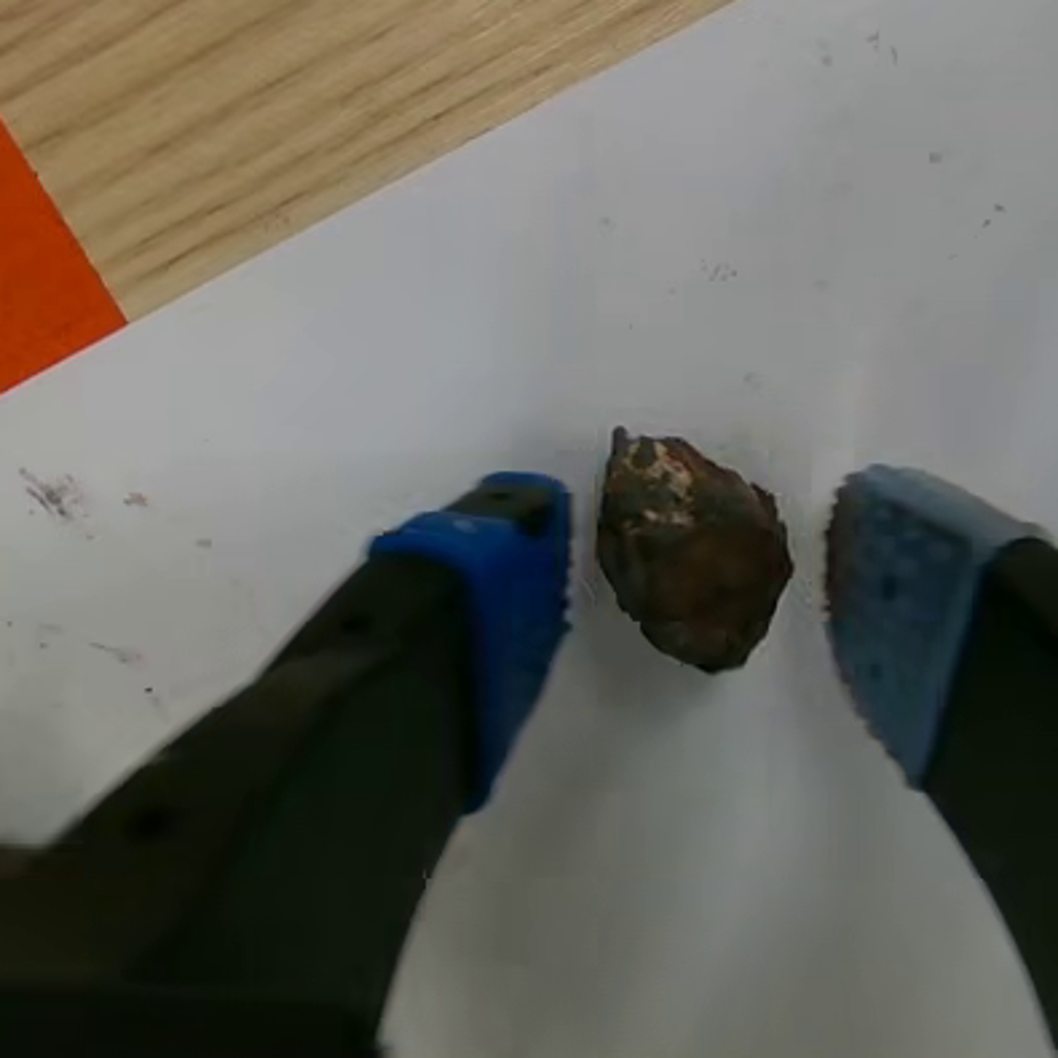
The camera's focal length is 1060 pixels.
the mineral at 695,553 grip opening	24 mm.
